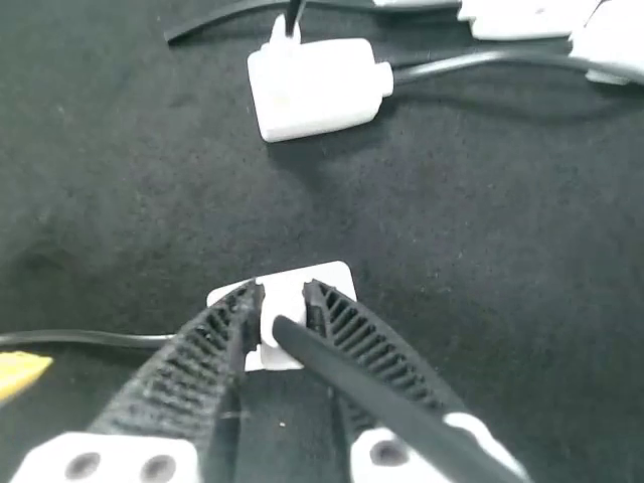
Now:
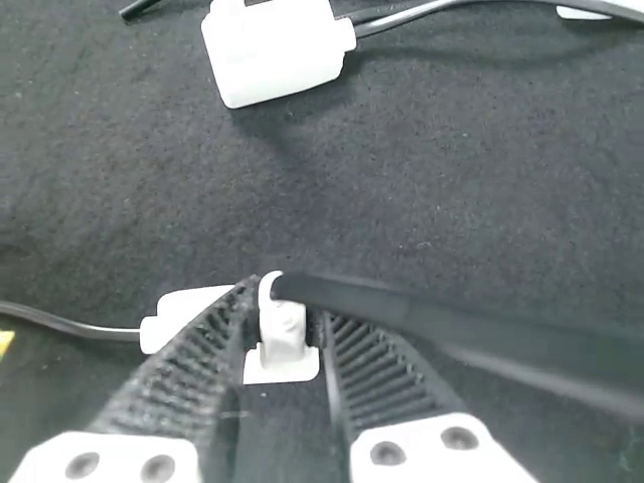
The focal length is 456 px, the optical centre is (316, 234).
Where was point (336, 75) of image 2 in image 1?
[371, 119]
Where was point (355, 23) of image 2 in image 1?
[394, 68]
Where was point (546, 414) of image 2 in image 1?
[550, 461]
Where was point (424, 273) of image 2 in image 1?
[443, 317]
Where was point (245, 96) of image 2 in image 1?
[282, 131]
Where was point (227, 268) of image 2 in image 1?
hidden
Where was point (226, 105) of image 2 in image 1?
[264, 138]
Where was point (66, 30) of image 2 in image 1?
[111, 49]
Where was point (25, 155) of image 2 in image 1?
[65, 170]
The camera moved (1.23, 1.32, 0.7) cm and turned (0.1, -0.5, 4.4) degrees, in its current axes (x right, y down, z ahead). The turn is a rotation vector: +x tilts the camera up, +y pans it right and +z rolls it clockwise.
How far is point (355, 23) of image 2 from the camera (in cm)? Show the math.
Match in image 1: (394, 68)
Lens distortion: small
Corrected for the turn = (394, 68) rotated by (-0.1, 0.5, -4.4) degrees = (385, 63)
Parallax in y = 63 - 23 = 40 px
Pixels from centre = 63 - 234 = -171 px
Depth = (focal length * move down - pixels from centre * move ahead) / parallax = (456 * 1.32 - (-171) * 0.7) / 40 = (601.92 - (-119.7)) / 40 = 721.62 / 40 = 18.0 cm
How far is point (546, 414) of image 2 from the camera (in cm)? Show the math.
Match in image 1: (550, 461)
Lens distortion: small
Corrected for the turn = (550, 461) rotated by (-0.1, 0.5, -4.4) degrees = (572, 444)
Parallax in y = 444 - 414 = 30 px
Pixels from centre = 444 - 234 = 210 px
Depth = (focal length * move down - pixels from centre * move ahead) / parallax = (456 * 1.32 - 210 * 0.7) / 30 = (601.92 - 147) / 30 = 454.92 / 30 = 15.2 cm
